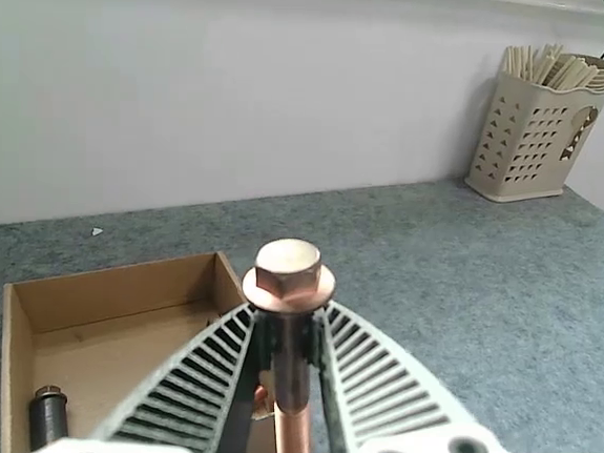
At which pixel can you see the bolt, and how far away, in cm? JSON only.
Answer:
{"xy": [288, 346], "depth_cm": 11.8}

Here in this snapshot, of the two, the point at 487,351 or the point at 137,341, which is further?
the point at 487,351

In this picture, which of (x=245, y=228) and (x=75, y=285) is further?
(x=245, y=228)

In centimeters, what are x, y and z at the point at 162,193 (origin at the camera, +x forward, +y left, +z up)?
(50.9, 14.9, 3.5)

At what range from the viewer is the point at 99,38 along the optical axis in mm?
404

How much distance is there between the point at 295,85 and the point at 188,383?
44.8 cm

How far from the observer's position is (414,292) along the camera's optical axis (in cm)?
45.7

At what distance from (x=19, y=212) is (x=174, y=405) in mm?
442

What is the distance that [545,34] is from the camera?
24.25 inches

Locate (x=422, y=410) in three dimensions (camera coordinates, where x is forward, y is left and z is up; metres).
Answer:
(0.086, -0.022, -0.033)

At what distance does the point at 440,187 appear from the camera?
2.190 ft

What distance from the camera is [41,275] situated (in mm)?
402

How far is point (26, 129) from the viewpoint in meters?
0.42

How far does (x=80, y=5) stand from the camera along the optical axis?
385mm

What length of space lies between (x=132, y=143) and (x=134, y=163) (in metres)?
0.02

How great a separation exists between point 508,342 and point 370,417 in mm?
380

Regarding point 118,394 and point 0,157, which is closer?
point 118,394

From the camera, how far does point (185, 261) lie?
1.220 ft
